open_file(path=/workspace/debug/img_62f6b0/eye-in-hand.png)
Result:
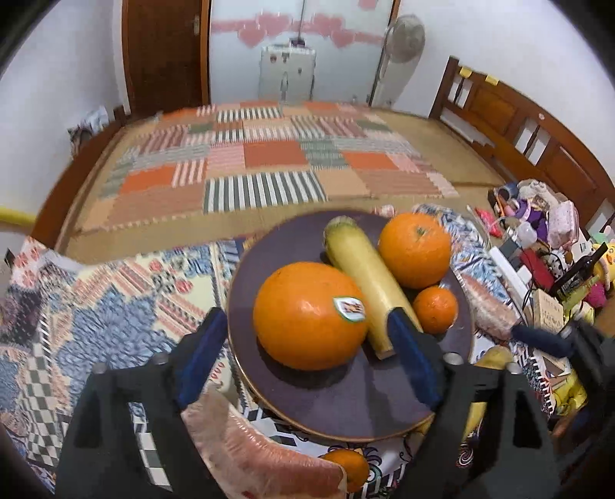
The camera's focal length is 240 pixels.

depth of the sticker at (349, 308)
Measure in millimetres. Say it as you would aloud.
One hundred fifteen millimetres.

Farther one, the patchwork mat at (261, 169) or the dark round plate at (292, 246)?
The patchwork mat.

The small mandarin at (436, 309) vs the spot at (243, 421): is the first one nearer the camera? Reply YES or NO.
NO.

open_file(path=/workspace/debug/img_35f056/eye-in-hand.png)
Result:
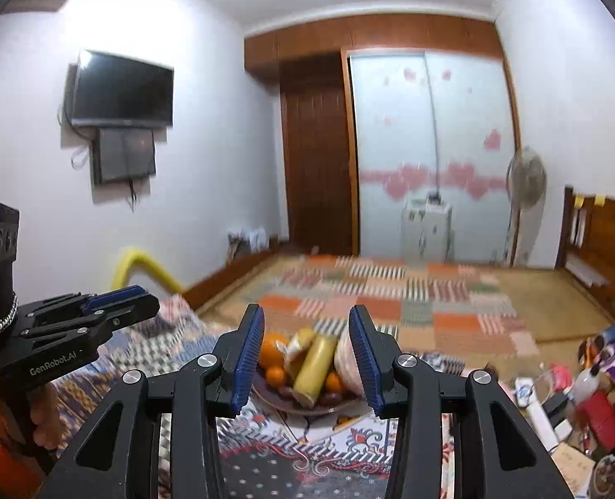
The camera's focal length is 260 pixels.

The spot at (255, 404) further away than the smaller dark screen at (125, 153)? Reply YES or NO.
NO.

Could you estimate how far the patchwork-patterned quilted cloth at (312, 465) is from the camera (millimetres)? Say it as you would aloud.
Two hundred nineteen millimetres.

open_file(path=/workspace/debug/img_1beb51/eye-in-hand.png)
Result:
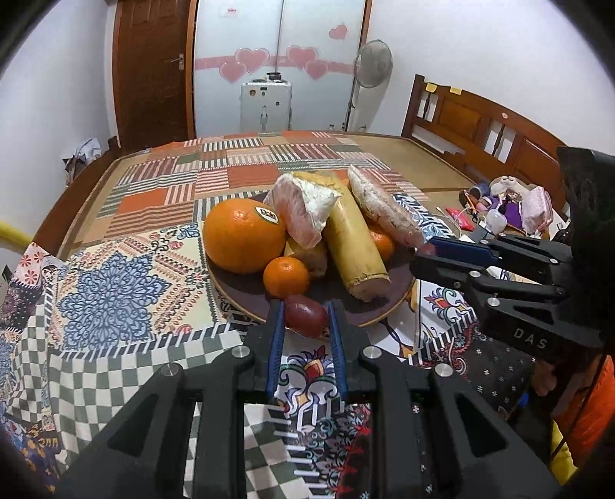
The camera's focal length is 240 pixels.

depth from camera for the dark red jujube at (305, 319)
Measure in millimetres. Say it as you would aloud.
One hundred twelve millimetres.

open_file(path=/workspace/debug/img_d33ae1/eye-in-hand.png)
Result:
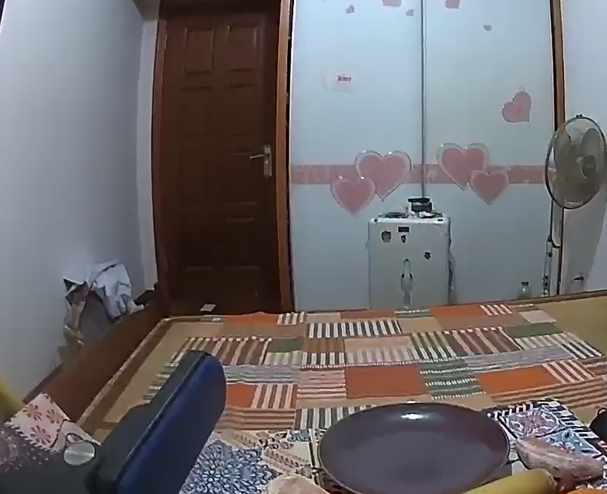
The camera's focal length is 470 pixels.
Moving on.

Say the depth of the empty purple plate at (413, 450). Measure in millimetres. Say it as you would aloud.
Four hundred fifty-one millimetres.

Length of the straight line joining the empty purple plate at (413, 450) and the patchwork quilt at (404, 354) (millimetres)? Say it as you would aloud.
Seven hundred fifty-nine millimetres.

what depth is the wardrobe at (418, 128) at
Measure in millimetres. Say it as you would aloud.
Two thousand two hundred eighty-five millimetres.

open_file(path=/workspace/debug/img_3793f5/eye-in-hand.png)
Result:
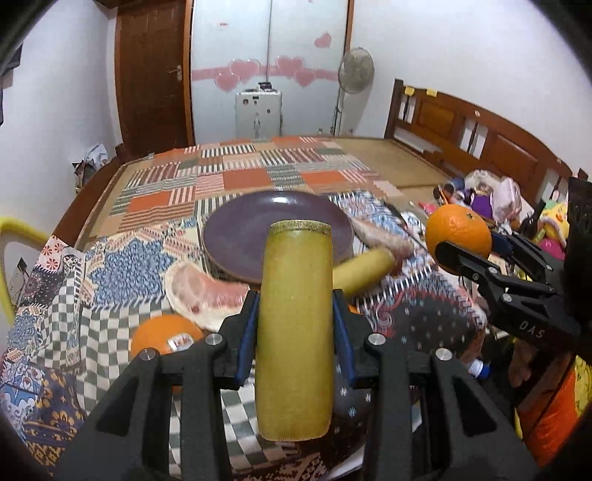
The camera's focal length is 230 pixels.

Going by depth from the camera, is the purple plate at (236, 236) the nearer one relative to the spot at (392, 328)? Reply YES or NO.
NO.

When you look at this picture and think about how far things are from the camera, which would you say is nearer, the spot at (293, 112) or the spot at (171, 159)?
The spot at (171, 159).

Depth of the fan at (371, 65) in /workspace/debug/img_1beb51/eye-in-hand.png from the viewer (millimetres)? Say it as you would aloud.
One thousand two hundred ninety-five millimetres.

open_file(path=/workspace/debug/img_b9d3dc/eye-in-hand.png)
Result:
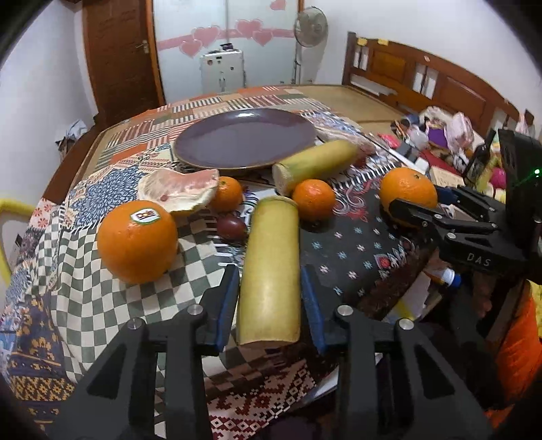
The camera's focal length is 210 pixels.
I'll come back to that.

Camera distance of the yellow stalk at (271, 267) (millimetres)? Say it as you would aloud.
One hundred nine millimetres.

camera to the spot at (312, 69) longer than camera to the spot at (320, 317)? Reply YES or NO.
YES.

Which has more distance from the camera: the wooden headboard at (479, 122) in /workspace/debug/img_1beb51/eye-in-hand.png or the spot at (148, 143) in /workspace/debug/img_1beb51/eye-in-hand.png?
The spot at (148, 143) in /workspace/debug/img_1beb51/eye-in-hand.png.

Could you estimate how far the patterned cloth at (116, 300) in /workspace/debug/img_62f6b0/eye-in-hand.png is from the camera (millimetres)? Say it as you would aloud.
One hundred fifty-nine millimetres.

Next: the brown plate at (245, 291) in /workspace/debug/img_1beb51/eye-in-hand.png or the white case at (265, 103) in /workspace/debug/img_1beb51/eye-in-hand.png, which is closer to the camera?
The brown plate.

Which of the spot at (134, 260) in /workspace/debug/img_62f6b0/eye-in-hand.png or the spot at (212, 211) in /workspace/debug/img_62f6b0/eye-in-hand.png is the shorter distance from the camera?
The spot at (134, 260) in /workspace/debug/img_62f6b0/eye-in-hand.png.

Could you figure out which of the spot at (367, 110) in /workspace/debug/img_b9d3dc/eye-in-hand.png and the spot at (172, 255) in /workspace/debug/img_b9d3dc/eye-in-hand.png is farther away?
The spot at (367, 110) in /workspace/debug/img_b9d3dc/eye-in-hand.png.

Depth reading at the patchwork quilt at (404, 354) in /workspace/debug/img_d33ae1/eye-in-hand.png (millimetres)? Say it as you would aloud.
One thousand one hundred ninety-two millimetres.

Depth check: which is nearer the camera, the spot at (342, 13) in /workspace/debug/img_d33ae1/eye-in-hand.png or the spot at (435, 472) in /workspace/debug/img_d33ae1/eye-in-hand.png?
The spot at (435, 472) in /workspace/debug/img_d33ae1/eye-in-hand.png.

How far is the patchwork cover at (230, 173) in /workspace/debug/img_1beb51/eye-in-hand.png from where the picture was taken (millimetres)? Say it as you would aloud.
Seven hundred sixty millimetres.

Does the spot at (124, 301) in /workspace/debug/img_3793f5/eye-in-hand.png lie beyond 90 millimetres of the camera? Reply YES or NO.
YES.

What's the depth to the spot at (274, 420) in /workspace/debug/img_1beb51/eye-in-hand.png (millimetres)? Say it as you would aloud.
One hundred seventeen millimetres.

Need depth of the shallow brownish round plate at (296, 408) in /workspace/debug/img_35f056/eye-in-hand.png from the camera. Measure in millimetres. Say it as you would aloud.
Two hundred ninety-six millimetres.

